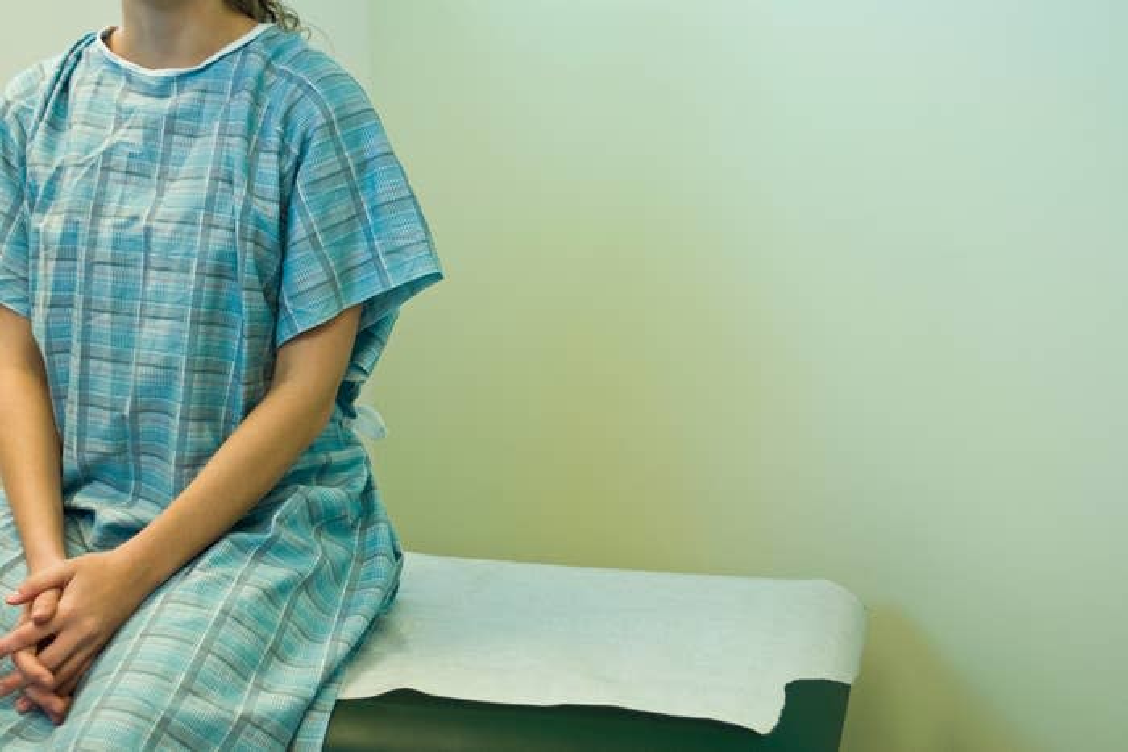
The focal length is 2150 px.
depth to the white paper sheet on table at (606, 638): 97.2 in
